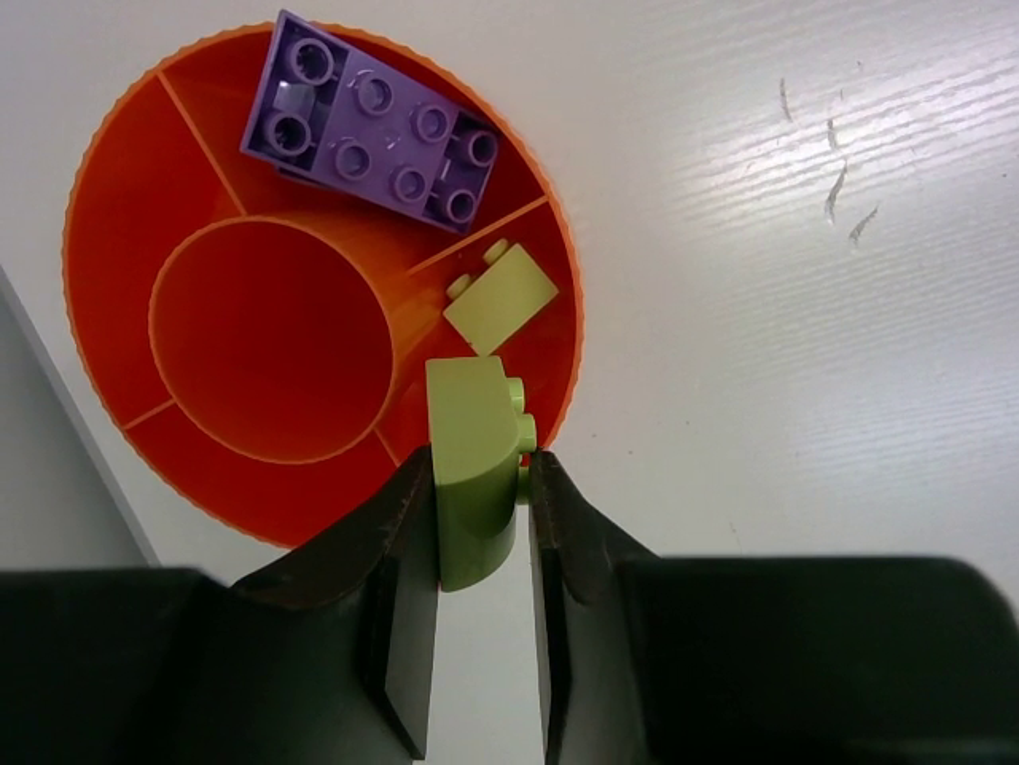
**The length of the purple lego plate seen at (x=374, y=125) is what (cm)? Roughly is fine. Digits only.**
6

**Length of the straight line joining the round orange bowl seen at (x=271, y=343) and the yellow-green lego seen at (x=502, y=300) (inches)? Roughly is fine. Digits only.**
3

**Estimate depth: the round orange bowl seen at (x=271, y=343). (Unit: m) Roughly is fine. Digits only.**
0.20

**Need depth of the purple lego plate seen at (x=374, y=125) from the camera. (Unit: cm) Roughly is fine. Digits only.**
15

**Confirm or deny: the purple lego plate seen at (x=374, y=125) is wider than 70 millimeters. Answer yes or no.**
No

